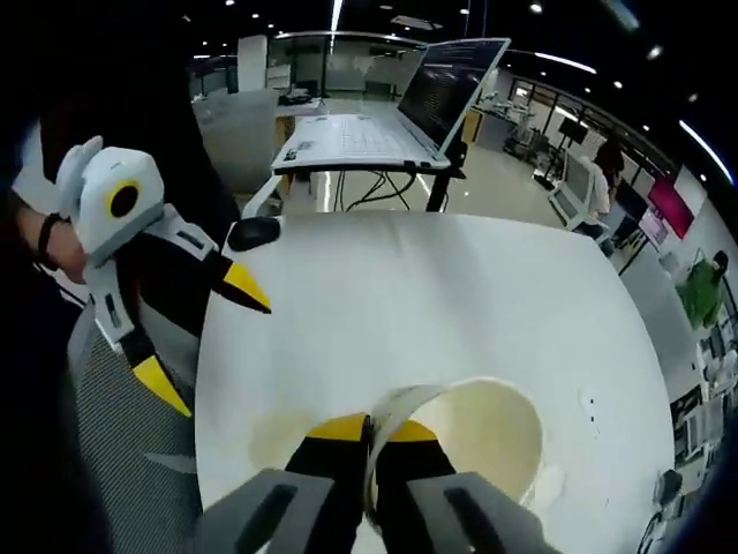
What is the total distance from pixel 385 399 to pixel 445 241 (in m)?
0.322

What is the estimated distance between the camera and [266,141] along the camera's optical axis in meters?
0.703

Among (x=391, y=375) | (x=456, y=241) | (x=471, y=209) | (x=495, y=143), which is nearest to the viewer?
(x=391, y=375)

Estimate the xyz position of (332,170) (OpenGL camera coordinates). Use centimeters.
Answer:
(-5.6, 18.8, -32.4)

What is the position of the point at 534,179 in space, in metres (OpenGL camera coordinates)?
(2.808, 1.991, -3.063)

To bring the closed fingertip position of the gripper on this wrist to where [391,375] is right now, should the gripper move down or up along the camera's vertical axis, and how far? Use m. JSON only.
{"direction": "down", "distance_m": 0.042}

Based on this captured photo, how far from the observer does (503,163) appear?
124.06 inches

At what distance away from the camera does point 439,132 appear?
0.983ft

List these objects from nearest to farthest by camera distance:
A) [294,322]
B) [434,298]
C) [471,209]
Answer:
[294,322] → [434,298] → [471,209]

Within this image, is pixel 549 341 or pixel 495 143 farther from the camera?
pixel 495 143

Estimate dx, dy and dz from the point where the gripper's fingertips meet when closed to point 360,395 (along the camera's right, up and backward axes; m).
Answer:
(-0.022, -0.061, -0.139)

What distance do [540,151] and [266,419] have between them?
18.305ft

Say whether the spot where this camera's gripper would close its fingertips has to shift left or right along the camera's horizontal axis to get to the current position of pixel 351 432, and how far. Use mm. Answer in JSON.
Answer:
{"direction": "left", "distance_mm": 19}

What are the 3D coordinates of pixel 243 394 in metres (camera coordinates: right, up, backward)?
(-0.152, -0.118, -0.247)

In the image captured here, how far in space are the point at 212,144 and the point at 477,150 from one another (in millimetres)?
4082

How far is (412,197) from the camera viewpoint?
1926mm

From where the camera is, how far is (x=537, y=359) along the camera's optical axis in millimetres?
317

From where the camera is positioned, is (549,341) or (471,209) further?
(471,209)

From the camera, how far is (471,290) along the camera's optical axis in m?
0.385

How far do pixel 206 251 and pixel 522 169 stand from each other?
4.815m

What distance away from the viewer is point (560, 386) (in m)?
0.290

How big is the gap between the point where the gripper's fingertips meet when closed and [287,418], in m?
0.175

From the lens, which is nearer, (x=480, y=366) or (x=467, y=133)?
(x=480, y=366)

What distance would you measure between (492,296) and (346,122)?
47.6 cm

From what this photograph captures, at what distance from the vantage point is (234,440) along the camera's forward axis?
21.1cm

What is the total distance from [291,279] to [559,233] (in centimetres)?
79.7

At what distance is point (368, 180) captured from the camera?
6.573 ft
